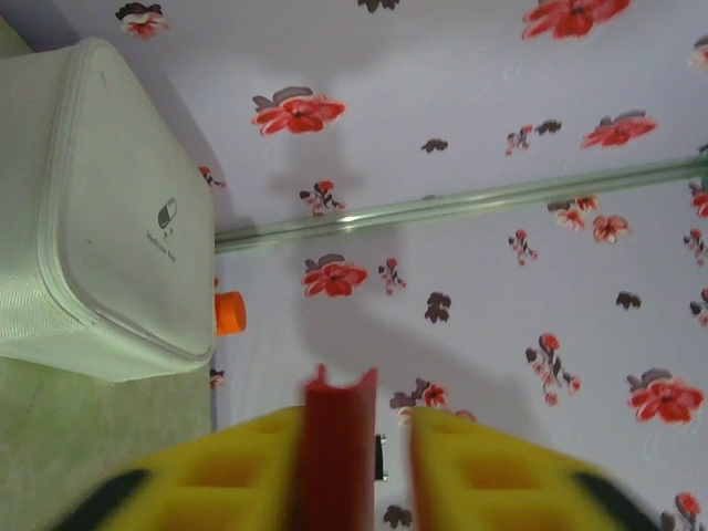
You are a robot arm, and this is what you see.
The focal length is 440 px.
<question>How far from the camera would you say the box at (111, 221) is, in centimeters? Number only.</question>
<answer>30.8</answer>
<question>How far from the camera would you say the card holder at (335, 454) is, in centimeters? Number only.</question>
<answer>7.6</answer>
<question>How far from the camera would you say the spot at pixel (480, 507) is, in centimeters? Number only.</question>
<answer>5.7</answer>
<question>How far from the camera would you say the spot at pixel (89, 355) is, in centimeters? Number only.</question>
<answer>33.0</answer>
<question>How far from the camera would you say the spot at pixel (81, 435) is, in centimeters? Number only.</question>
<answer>37.4</answer>
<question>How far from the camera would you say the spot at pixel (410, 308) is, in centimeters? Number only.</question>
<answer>76.6</answer>
